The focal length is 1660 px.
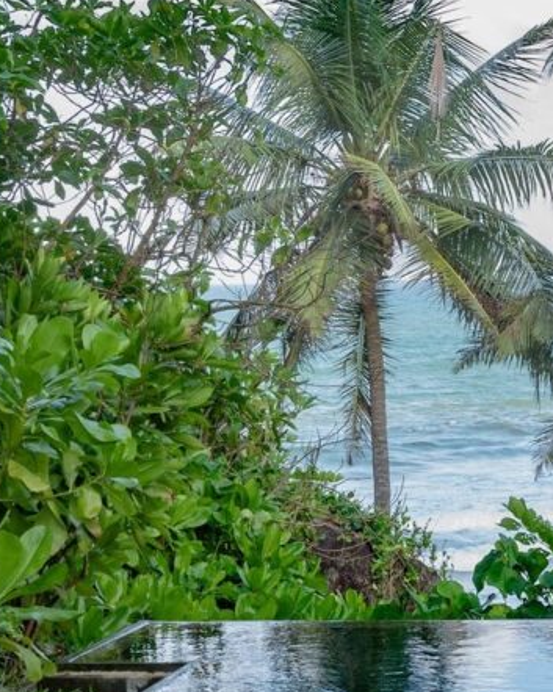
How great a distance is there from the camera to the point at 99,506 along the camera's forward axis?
4.34m

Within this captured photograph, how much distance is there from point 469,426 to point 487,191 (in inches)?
1079

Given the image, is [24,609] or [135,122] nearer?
[24,609]

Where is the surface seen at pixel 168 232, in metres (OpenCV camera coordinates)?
(-0.55, -0.58, 8.59)

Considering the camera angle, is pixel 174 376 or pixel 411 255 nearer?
pixel 174 376

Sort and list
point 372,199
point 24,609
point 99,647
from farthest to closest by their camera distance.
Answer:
point 372,199, point 99,647, point 24,609

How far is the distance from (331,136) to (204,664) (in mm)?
17382

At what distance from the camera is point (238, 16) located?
27.6 feet

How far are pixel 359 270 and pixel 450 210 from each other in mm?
1496

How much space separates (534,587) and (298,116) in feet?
50.7

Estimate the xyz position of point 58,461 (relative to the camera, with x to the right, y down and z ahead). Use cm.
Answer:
(-58, 31, 445)

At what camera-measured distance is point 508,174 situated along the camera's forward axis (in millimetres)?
22568

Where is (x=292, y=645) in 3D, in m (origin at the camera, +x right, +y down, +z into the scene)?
(0.05, 1.03, 5.68)

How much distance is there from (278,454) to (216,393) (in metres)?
1.21

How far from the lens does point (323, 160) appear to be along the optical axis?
72.3 feet

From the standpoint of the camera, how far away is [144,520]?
501cm

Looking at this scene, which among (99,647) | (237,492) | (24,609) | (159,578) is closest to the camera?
(24,609)

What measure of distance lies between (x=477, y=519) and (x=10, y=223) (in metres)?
30.2

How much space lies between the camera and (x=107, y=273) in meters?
8.44

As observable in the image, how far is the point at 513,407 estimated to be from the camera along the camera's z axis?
51514mm

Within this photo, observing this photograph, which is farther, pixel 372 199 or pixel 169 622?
pixel 372 199

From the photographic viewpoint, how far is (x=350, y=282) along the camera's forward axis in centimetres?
2162

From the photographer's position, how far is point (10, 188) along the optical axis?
798 centimetres
